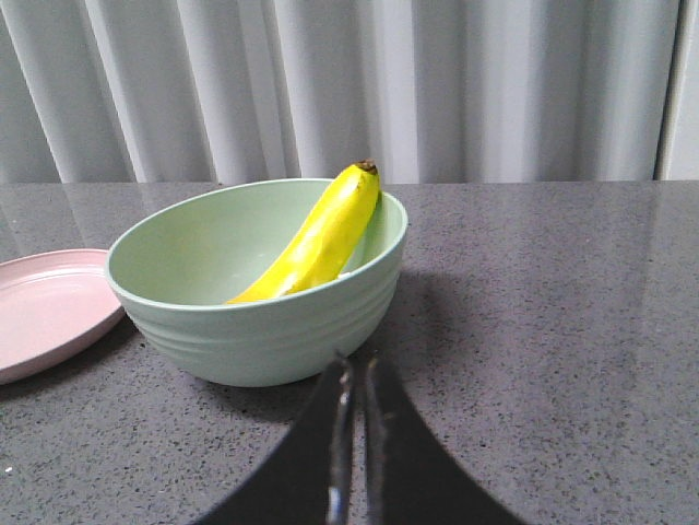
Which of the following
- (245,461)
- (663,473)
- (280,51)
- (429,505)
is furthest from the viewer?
(280,51)

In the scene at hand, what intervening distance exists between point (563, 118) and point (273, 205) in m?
0.383

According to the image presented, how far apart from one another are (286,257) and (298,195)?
78mm

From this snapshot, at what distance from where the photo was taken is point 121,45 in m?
0.724

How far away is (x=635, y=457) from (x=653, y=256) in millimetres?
238

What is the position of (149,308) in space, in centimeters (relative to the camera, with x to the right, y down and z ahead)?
(-11.0, 3.1, 28.9)

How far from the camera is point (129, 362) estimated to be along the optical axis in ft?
1.313

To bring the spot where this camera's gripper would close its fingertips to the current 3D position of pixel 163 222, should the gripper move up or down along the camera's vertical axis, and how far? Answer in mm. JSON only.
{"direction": "up", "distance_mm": 54}

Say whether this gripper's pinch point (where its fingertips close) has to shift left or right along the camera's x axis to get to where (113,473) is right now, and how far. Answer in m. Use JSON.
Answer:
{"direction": "left", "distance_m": 0.137}

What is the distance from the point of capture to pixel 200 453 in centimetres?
31.2

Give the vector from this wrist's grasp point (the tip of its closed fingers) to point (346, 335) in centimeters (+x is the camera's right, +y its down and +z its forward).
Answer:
(-0.5, 1.7, 19.6)

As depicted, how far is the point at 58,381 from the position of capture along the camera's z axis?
38.9cm

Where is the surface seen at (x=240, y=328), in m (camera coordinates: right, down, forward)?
(-0.059, 0.041, 0.280)

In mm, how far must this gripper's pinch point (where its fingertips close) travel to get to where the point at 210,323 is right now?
180

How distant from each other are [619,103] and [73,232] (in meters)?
0.659

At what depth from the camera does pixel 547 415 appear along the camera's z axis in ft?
1.027

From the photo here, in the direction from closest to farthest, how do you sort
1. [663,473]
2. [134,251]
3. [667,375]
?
1. [663,473]
2. [667,375]
3. [134,251]

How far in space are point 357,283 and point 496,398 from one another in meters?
0.117

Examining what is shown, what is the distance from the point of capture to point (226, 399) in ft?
1.155

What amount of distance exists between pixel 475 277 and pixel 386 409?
1.270ft

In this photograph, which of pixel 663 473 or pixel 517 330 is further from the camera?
pixel 517 330

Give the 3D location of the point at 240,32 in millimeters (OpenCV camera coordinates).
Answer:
(-147, -283, 698)

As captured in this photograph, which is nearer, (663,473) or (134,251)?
(663,473)

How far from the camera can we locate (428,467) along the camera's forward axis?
7.5 centimetres

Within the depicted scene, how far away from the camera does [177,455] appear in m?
0.313

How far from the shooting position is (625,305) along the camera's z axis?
15.85 inches

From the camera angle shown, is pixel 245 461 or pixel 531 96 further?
pixel 531 96
